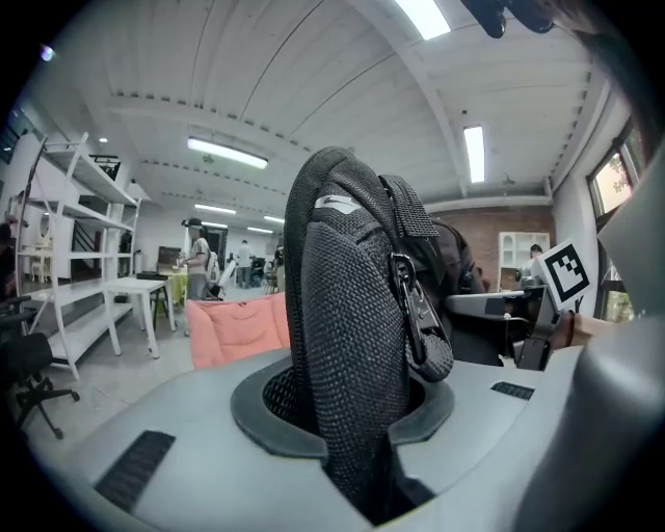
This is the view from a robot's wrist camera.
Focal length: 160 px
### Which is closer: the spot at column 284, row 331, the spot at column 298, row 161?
The spot at column 284, row 331.

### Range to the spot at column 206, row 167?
~246.0 centimeters.

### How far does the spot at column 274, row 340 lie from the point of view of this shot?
~85.2 centimeters.

